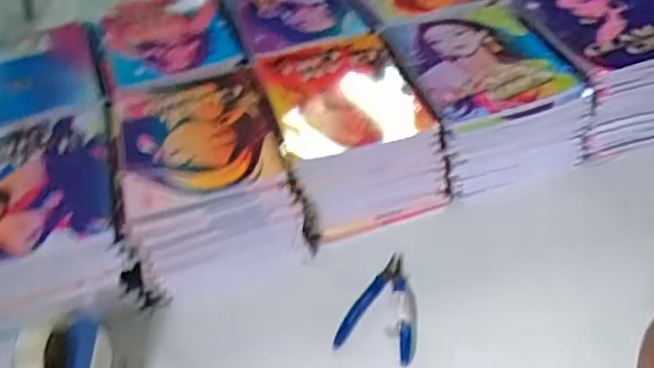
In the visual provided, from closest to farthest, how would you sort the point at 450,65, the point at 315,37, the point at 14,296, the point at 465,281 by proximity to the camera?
1. the point at 14,296
2. the point at 465,281
3. the point at 450,65
4. the point at 315,37

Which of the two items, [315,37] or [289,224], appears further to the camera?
[315,37]

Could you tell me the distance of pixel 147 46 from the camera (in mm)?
774

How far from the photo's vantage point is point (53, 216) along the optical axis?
1.888ft

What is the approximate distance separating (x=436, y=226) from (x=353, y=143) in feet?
0.447

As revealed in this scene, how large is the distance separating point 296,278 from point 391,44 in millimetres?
290

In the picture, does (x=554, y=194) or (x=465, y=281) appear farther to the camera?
(x=554, y=194)

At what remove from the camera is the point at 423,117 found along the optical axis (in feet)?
2.152

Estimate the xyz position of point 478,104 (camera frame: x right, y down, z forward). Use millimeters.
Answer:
(153, -79, 634)

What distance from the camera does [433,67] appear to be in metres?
0.686

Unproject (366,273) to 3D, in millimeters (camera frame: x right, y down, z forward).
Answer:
(40, 91, 640)

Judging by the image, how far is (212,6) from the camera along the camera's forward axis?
0.817 m

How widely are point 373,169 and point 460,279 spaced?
13.9 centimetres

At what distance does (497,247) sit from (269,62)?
0.325m

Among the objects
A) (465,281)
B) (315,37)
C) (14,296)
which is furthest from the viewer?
(315,37)

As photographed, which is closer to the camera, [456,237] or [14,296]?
[14,296]

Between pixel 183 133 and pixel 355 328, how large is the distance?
25.5 centimetres

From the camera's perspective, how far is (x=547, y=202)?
68.4 centimetres

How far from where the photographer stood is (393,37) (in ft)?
2.440

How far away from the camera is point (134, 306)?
61.0 centimetres

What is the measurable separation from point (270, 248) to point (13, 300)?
0.761 feet

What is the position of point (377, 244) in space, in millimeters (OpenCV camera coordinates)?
(53, 63, 658)

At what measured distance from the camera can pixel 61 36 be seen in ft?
2.756
